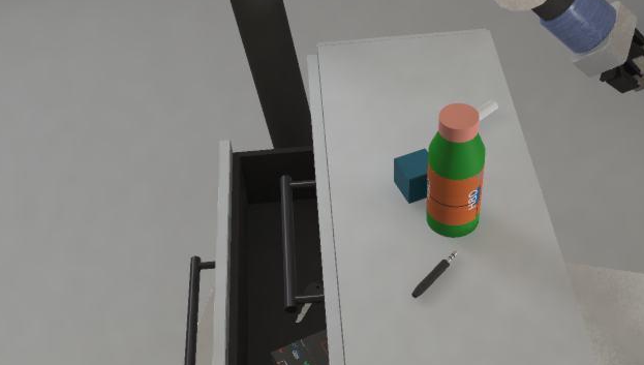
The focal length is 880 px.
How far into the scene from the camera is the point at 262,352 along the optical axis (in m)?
0.910

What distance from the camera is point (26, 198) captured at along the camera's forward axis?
2644 millimetres

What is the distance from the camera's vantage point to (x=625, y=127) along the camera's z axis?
2693mm

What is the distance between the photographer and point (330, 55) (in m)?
0.906

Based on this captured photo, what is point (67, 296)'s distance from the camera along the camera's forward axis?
7.763 ft

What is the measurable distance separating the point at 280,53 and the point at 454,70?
21.5 centimetres

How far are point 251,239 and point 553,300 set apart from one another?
43.7 centimetres

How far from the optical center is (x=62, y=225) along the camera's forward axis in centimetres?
255.2

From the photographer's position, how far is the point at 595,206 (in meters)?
2.473

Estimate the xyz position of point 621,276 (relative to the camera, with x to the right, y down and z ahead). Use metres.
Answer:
(0.422, 0.132, 1.229)

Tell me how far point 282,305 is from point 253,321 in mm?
36

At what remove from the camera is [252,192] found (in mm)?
1048

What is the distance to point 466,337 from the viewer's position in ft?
2.137

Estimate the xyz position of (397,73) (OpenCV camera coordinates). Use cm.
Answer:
(7.5, -10.8, 87.8)

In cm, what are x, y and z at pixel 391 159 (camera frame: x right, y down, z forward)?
(6.2, -2.0, 79.1)
